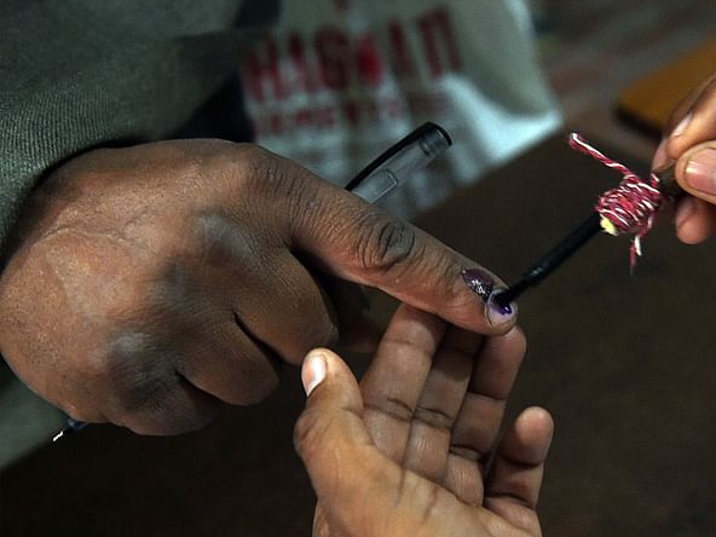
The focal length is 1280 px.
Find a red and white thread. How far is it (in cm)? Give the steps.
Position in the image: (625, 198)
Endpoints: (577, 133), (647, 234)
Size in the image = √((647 - 577)² + (234 - 133)²) = 123 px
Physical size ≈ 3.5 cm
Depth = focal length · physical size / size in the image = 1280 · 3.5 / 123 = 36.4 cm
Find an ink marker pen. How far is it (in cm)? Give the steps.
Position in the image: (375, 184)
Endpoints: (56, 438), (444, 130)
Size in the image = √((444 - 56)² + (438 - 130)²) = 495 px
Physical size ≈ 14.6 cm
Depth = focal length · physical size / size in the image = 1280 · 14.6 / 495 = 37.8 cm
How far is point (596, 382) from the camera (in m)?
0.45
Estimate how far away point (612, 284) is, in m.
0.48
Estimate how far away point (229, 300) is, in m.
0.35
